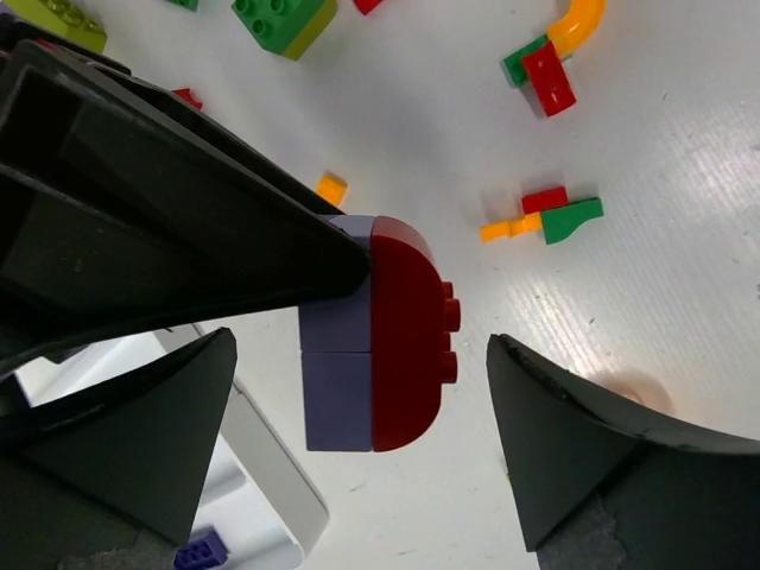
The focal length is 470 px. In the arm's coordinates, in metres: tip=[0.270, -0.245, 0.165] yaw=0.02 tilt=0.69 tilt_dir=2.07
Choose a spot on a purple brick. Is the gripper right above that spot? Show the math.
Purple brick: at (334, 325)
Spot straight below the gripper: (360, 343)
Gap right in the image: about 0.003 m
Gap up in the image: about 0.016 m
Image right, in the arm's axes = (cos(yaw), sin(yaw)) = (cos(0.02), sin(0.02)) = (1.000, 0.020)
Image up, in the arm's axes = (-sin(yaw), cos(yaw)) = (-0.020, 1.000)
Move = gap right * image right + gap up * image up = 0.003 * (1.000, 0.020) + 0.016 * (-0.020, 1.000) = (0.003, 0.016) m
Target = tip + move = (0.270, -0.245) + (0.003, 0.016) = (0.273, -0.229) m
Length of the move = sqrt(0.003^2 + 0.016^2) = 0.016 m
Lined up (within 0.02 m)? 0.016 < 0.02, so yes
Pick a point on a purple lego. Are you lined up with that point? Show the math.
Purple lego: at (336, 379)
Spot straight below the gripper: (360, 343)
Gap right in the image: about 0.003 m
Gap up in the image: about 0.000 m
Image right, in the arm's axes = (cos(yaw), sin(yaw)) = (cos(0.02), sin(0.02)) = (1.000, 0.020)
Image up, in the arm's axes = (-sin(yaw), cos(yaw)) = (-0.020, 1.000)
Move = gap right * image right + gap up * image up = 0.003 * (1.000, 0.020) + 0.000 * (-0.020, 1.000) = (0.003, 0.000) m
Target = tip + move = (0.270, -0.245) + (0.003, 0.000) = (0.273, -0.245) m
Length of the move = sqrt(0.003^2 + 0.000^2) = 0.003 m
Lined up (within 0.02 m)? 0.003 < 0.02, so yes
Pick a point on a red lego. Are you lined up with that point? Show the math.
Red lego: at (544, 68)
Spot straight below the gripper: (360, 343)
Gap right in the image: about 0.040 m
Gap up in the image: about 0.101 m
Image right, in the arm's axes = (cos(yaw), sin(yaw)) = (cos(0.02), sin(0.02)) = (1.000, 0.020)
Image up, in the arm's axes = (-sin(yaw), cos(yaw)) = (-0.020, 1.000)
Move = gap right * image right + gap up * image up = 0.040 * (1.000, 0.020) + 0.101 * (-0.020, 1.000) = (0.038, 0.102) m
Target = tip + move = (0.270, -0.245) + (0.038, 0.102) = (0.308, -0.143) m
Length of the move = sqrt(0.038^2 + 0.102^2) = 0.109 m
Lined up (within 0.02 m)? 0.109 >= 0.02, so no
